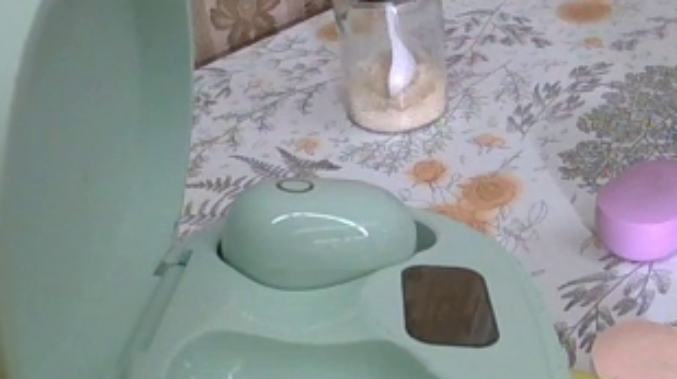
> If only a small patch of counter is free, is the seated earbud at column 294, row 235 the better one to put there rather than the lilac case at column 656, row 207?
Yes
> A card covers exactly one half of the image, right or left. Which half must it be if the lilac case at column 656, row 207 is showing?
Left
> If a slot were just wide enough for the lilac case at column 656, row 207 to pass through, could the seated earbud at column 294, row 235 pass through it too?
Yes
